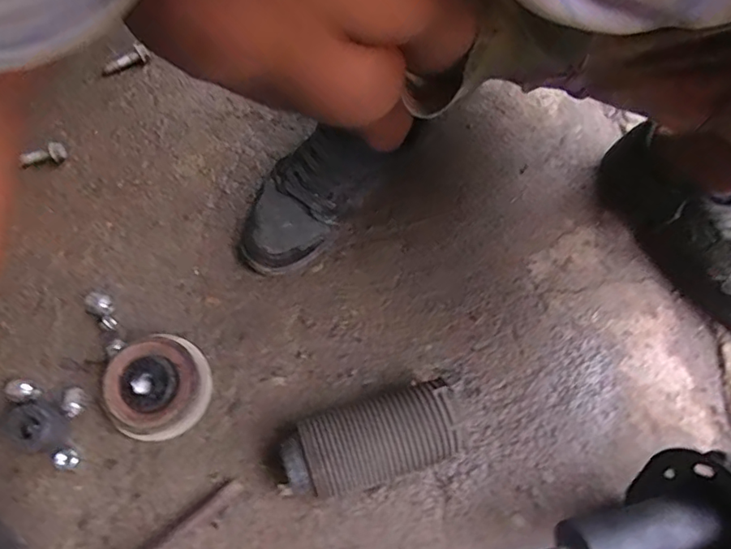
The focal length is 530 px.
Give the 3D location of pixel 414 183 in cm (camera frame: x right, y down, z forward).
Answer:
(5.8, -10.7, 63.2)

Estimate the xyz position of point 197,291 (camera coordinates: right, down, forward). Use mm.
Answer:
(-183, 19, 566)

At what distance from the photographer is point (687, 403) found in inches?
21.71

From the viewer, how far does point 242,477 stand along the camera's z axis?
498 mm

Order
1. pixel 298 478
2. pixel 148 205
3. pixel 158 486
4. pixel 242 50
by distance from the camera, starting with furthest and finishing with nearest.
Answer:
pixel 148 205
pixel 158 486
pixel 298 478
pixel 242 50

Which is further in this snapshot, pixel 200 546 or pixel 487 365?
pixel 487 365

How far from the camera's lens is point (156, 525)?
18.86 inches

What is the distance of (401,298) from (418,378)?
0.292 feet

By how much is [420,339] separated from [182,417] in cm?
25.0

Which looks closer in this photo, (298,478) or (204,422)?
(298,478)

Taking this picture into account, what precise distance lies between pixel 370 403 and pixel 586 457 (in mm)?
224

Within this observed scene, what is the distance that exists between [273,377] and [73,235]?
280 millimetres

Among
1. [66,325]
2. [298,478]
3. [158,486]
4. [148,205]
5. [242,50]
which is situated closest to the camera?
[242,50]

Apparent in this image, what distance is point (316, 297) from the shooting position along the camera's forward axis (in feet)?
1.880

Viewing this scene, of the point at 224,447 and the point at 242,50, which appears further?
the point at 224,447

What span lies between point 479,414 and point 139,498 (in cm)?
33.8

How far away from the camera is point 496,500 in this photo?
504 mm

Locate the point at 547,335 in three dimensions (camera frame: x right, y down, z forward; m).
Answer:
(0.192, 0.064, 0.569)

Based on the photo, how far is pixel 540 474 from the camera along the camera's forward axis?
0.513 m

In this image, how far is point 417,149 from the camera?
0.643 m

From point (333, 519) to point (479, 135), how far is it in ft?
1.525

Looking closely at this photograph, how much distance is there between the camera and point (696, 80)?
36.1cm

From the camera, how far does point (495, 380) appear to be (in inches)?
21.59
